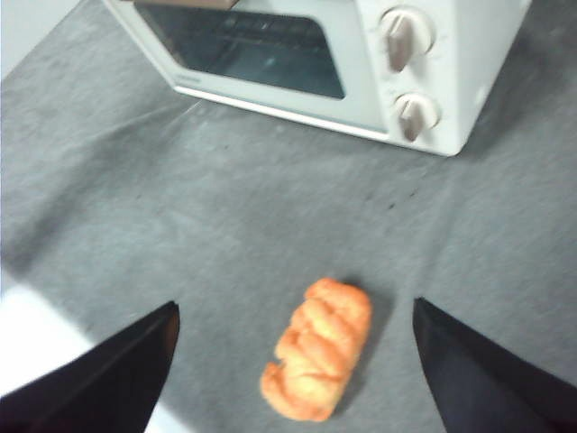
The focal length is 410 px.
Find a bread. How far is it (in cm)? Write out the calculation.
Location: (319, 347)
Endpoints: (286, 416), (351, 285)
Size in pixels = sqrt((351 - 286)**2 + (416 - 285)**2) = 146 px
True size ~ 10.5 cm
Depth = focal length * true size / size in pixels = 410 * 10.5 / 146 = 29.5 cm
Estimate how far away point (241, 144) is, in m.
0.474
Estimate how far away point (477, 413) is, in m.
0.087
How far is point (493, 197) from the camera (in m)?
0.347
